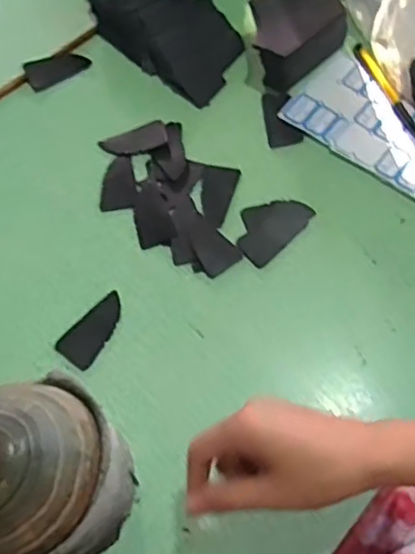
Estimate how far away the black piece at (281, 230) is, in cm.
59.4
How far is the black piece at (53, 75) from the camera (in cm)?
68.0
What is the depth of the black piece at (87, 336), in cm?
54.4
